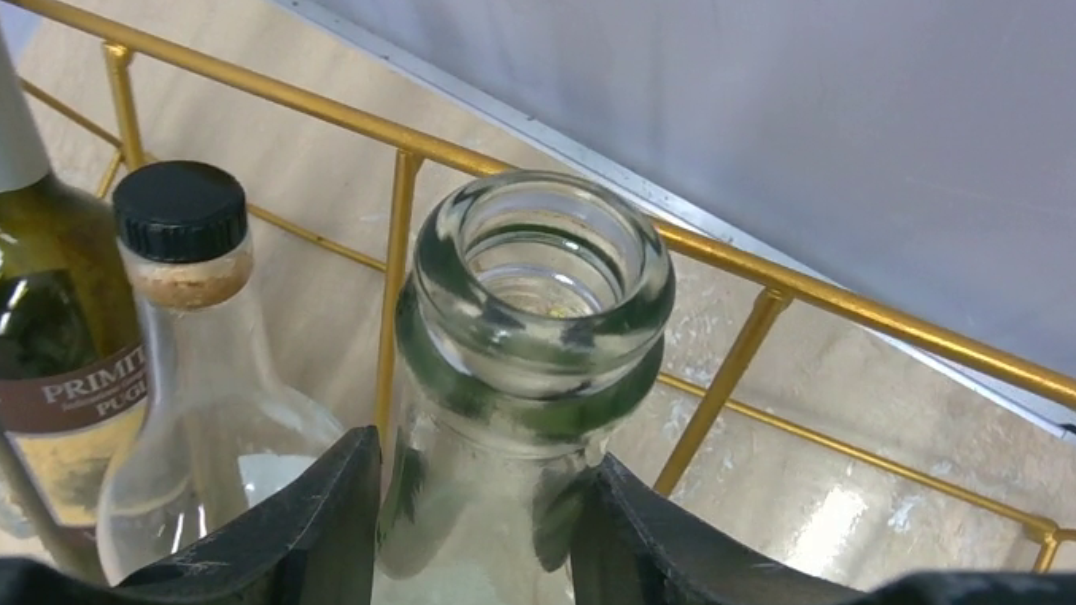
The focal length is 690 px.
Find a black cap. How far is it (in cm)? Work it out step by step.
Location: (180, 200)
Edges: (115, 211), (245, 211)
Size in the image = 245 − 115 = 130 px
Physical size ≈ 2.7 cm
Depth = focal length × physical size / size in the image = 690 × 2.7 / 130 = 14.3 cm
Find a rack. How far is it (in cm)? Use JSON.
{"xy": [789, 288], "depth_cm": 13.5}
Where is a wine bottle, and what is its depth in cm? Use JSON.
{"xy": [21, 305], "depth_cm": 20.8}
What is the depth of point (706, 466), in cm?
33.0
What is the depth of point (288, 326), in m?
0.376
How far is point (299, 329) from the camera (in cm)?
37.5
